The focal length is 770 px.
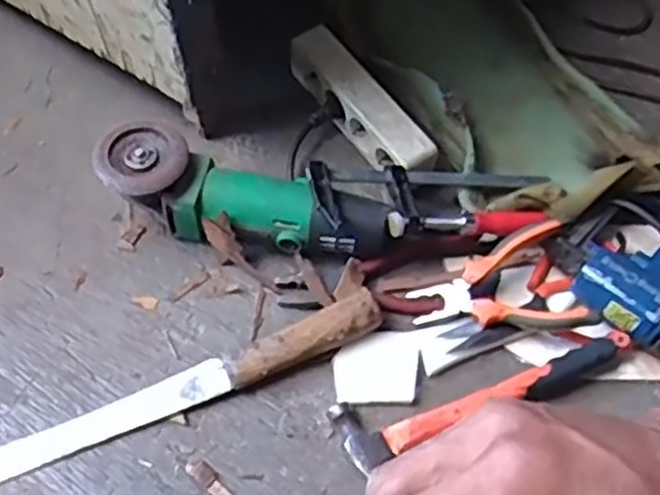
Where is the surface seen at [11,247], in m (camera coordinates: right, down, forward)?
(-0.309, 0.001, 0.727)

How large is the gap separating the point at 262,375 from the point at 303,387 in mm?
39

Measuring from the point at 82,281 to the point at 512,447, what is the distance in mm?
536

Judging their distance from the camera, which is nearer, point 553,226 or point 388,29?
point 553,226

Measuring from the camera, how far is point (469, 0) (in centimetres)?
85.8

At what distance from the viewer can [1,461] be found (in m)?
0.623

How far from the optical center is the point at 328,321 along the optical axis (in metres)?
0.675

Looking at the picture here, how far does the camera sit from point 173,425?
0.648 m

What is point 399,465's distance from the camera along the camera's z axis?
0.977 ft

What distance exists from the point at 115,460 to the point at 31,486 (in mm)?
71

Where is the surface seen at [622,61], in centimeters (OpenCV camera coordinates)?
(32.0, -20.5, 88.5)

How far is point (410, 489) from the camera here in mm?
291

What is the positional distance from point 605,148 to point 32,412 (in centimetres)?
61.7

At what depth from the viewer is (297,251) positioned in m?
0.710

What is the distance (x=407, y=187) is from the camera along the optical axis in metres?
0.733

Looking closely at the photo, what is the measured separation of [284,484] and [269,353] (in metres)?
0.110

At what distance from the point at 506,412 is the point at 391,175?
448 millimetres

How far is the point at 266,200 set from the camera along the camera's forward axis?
0.696 metres

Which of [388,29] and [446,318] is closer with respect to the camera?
[446,318]

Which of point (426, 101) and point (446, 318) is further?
point (426, 101)

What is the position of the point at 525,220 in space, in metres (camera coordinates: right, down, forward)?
(0.179, -0.024, 0.731)
